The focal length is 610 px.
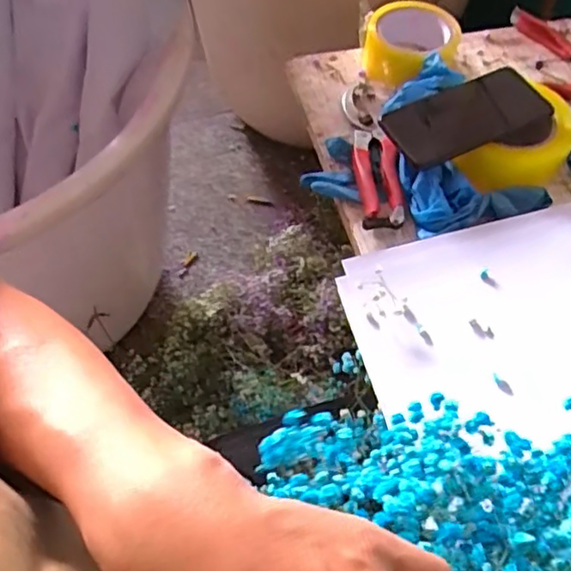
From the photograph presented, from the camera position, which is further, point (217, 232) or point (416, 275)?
point (217, 232)

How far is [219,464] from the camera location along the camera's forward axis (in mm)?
237

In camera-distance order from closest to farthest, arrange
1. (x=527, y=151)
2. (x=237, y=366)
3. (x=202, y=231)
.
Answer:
(x=527, y=151)
(x=237, y=366)
(x=202, y=231)

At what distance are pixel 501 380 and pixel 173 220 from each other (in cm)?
99.7

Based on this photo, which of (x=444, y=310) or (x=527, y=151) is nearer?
(x=444, y=310)

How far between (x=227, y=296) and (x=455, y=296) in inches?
28.62

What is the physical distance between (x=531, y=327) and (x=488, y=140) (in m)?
0.186

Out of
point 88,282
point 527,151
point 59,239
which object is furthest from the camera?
point 88,282

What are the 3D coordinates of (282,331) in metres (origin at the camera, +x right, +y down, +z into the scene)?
(-0.005, 0.087, 1.161)

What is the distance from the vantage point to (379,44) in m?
0.701

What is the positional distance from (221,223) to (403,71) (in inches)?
30.42

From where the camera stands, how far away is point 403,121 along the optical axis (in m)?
0.587

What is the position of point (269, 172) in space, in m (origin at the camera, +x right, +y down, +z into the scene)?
(-0.039, -0.274, 1.483)

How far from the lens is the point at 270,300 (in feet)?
3.830

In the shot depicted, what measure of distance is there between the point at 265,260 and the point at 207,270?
0.141 m

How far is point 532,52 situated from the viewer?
2.470 ft

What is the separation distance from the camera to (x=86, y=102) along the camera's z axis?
0.822 meters

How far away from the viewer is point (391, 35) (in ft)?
2.278

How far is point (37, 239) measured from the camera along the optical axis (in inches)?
25.62

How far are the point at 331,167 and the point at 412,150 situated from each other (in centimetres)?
9.7

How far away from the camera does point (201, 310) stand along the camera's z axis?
3.886 feet

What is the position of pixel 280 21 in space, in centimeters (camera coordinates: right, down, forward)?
(-1.0, -48.8, 113.8)

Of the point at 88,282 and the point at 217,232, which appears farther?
the point at 217,232
